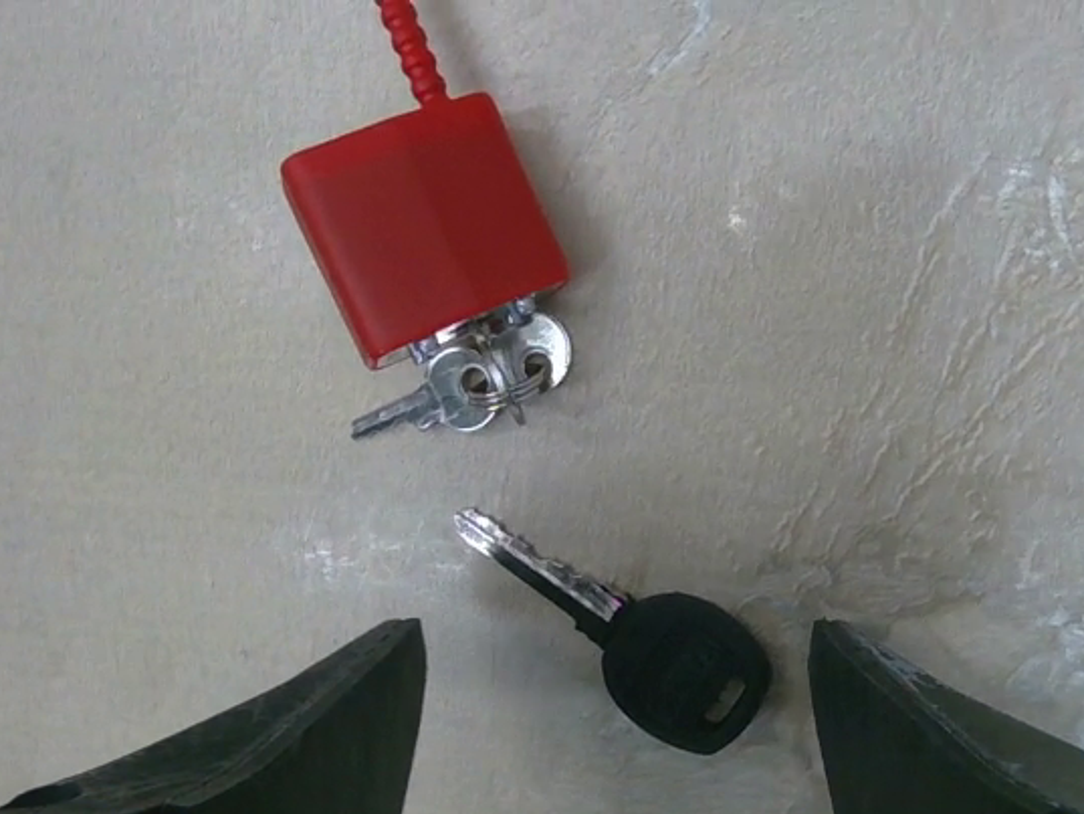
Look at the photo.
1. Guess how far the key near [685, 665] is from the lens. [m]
0.154 metres
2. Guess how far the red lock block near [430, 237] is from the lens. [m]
0.126 metres
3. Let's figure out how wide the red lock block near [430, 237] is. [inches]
1.3 inches
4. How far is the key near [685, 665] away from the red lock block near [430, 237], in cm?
8.2 centimetres
